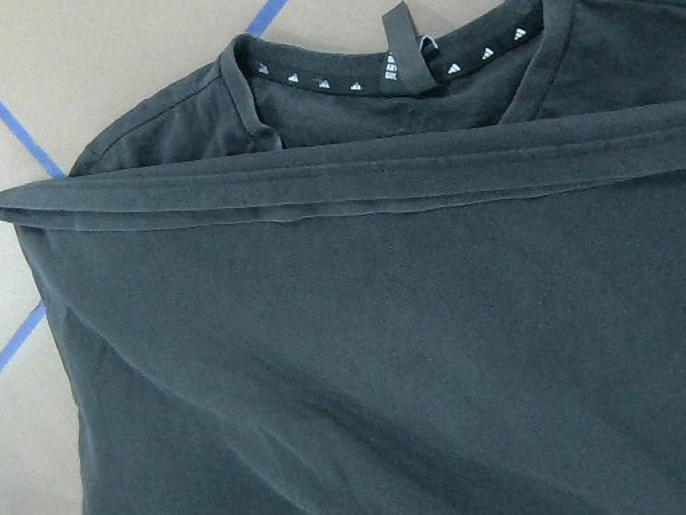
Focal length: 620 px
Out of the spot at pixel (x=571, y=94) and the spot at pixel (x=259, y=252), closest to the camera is the spot at pixel (x=571, y=94).
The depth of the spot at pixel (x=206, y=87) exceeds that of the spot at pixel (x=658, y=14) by 9.7 cm.
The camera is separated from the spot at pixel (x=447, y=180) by 32.7 cm.
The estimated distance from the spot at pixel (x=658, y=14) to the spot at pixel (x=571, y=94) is 5.3 cm.
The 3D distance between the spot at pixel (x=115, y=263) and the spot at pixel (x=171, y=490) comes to 16.0 cm.
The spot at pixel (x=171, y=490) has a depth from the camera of 43.3 cm.
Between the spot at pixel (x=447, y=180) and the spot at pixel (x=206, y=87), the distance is 16.5 cm.
